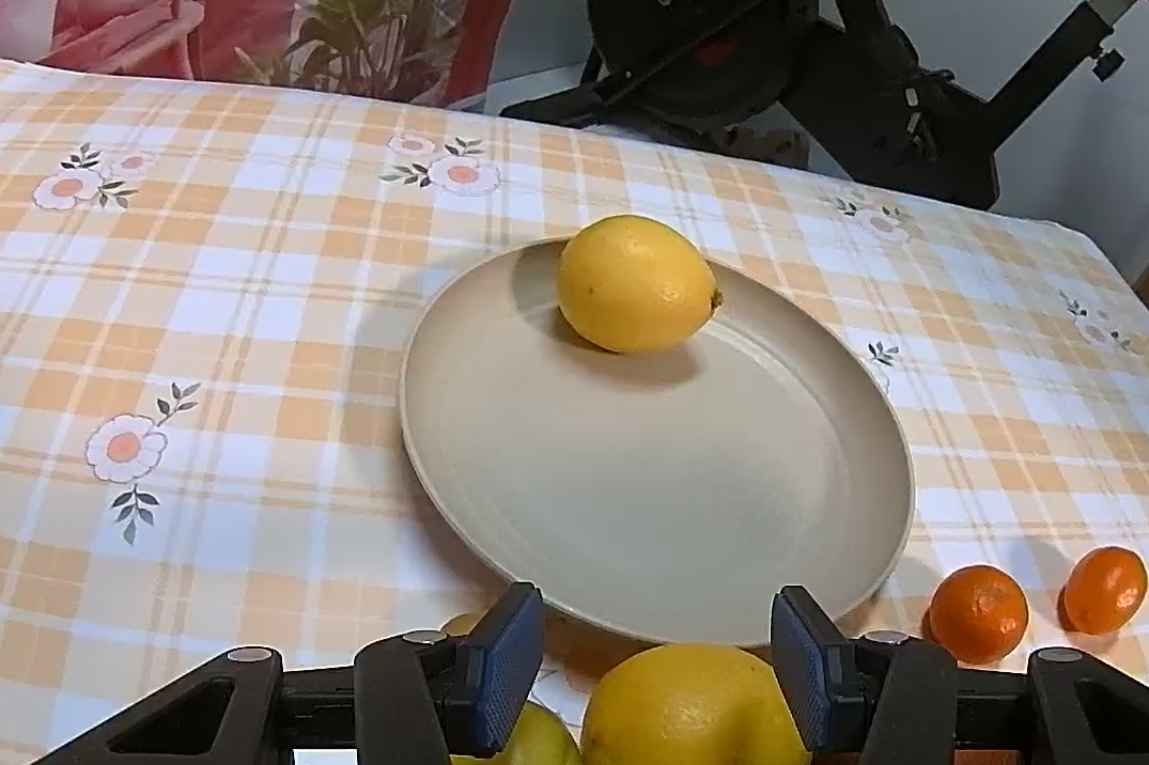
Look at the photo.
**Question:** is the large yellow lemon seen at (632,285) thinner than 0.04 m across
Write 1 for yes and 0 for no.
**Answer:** 0

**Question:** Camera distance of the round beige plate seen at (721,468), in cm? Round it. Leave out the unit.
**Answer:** 31

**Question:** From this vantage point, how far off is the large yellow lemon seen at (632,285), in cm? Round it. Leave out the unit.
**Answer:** 30

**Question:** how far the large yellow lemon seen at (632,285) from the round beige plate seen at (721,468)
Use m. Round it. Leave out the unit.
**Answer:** 0.08

